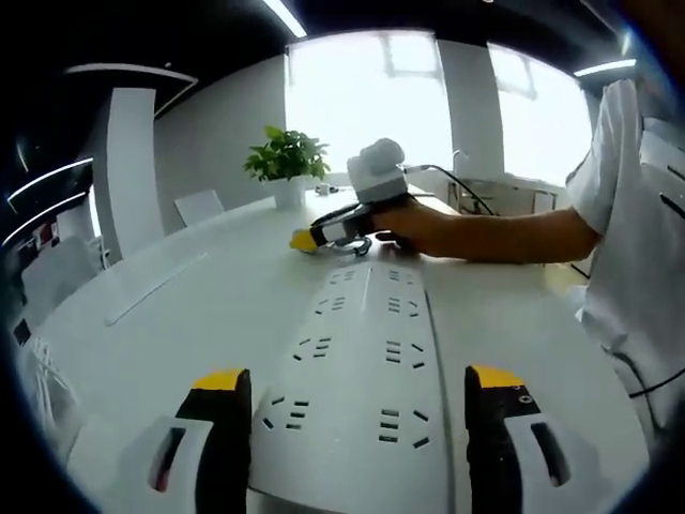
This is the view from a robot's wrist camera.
**How far from the camera would you say point <295, 394> is? Measure in m. Leave out the unit.**
0.093

**Find the distance between point <468, 172> and the camera. Measure in m. Leave out the unit.**
1.961

**Estimate the camera's range to point <468, 178>. Measure in m. Leave out the unit.**
1.951

